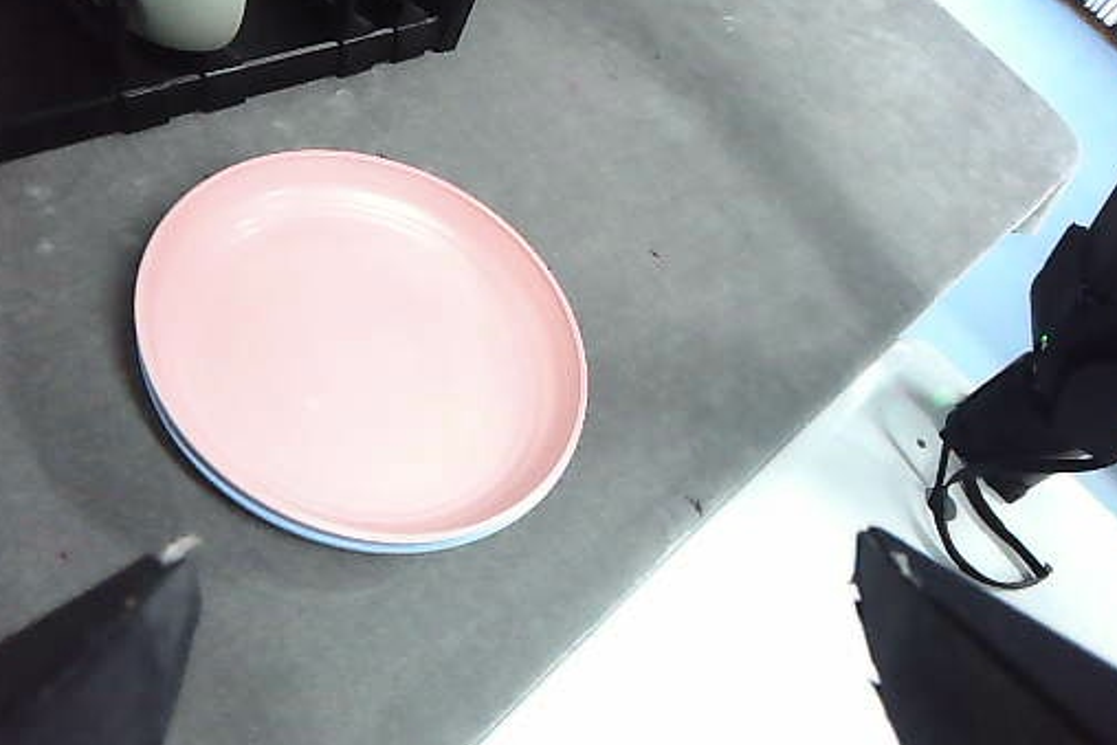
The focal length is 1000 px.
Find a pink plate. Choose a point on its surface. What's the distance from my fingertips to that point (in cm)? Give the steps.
Where the fingertips would meet: at (537, 563), depth ~ 12.3 cm
Pink plate: at (363, 350), depth ~ 46.0 cm
Forward = object depth - fingertip depth = 46.0 - 12.3 = 33.7 cm
Right of the fingertips ~ -7.7 cm
Down from the fingertips ~ -1.7 cm
Total distance = sqrt(forward**2 + right**2 + down**2) = sqrt(33.7**2 + (-7.7)**2 + (-1.7)**2) = 34.6 cm
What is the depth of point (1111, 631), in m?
0.554
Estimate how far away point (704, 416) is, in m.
0.529
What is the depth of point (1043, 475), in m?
0.556
